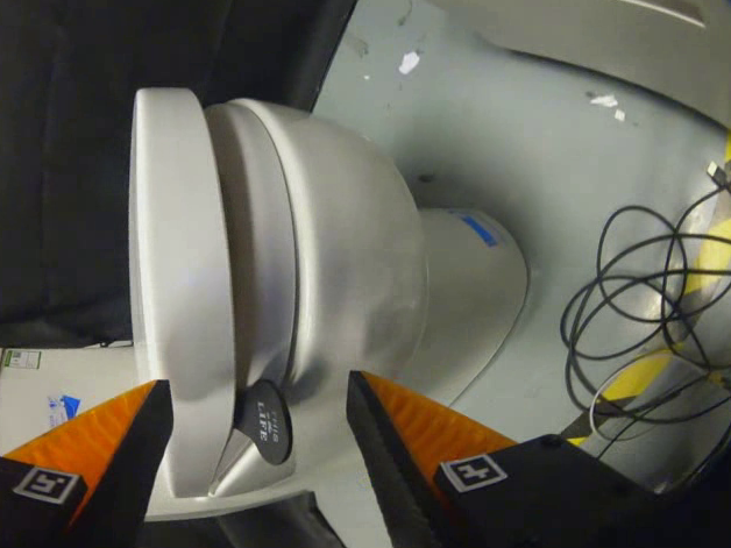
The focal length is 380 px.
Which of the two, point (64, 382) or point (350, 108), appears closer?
point (64, 382)

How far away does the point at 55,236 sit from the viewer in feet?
2.945

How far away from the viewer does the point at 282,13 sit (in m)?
0.875

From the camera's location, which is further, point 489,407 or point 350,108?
point 350,108

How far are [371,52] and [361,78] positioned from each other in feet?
0.323

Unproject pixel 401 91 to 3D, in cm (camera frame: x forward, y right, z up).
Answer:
(80.7, 11.4, 49.2)

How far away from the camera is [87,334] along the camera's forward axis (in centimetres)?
126.5

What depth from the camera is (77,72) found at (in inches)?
24.33

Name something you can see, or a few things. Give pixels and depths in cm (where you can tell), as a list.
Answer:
- small dark round disc (268, 424)
- pedestal (477, 279)
- grey floor (547, 140): 53.5 cm
- toilet lid (181, 268)
- white tank (47, 395): 40.4 cm
- seat (250, 246)

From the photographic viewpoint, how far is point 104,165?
867 mm

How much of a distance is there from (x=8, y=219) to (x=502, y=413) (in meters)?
1.357

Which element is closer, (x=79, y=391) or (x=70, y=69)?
(x=79, y=391)

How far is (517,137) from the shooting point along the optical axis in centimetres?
57.9

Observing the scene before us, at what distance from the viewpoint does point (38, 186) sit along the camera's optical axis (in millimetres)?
754

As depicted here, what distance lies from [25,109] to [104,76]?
25.5 cm

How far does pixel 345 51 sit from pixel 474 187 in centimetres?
75.6

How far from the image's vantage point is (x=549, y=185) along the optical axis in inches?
20.98

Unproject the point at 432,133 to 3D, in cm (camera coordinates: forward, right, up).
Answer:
(73.1, 15.7, 32.6)
